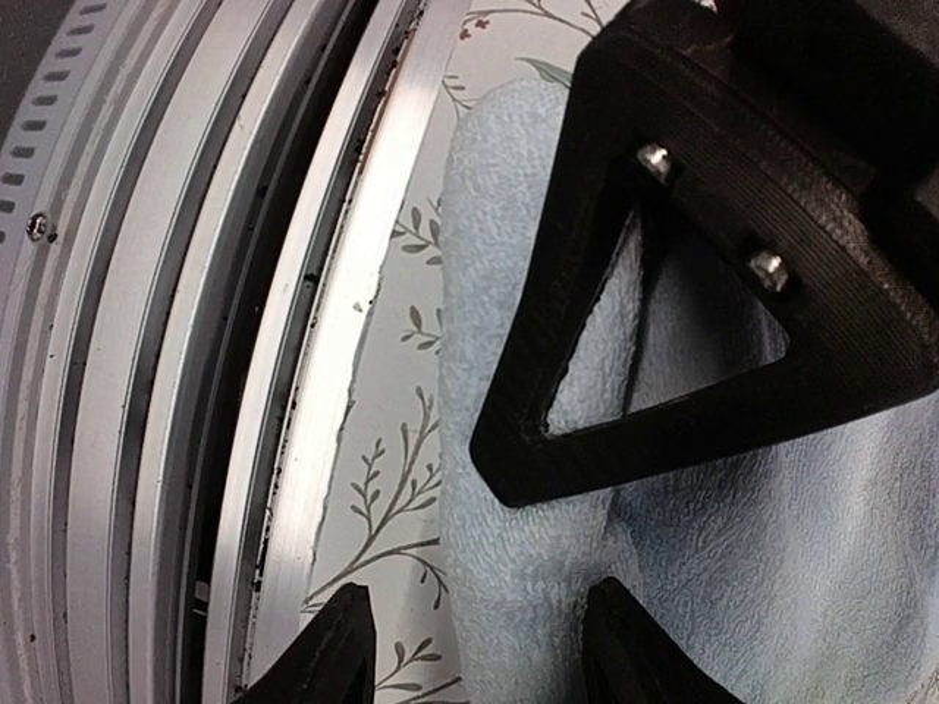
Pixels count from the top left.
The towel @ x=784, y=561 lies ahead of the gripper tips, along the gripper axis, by 0.8cm.
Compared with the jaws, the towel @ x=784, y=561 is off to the right.
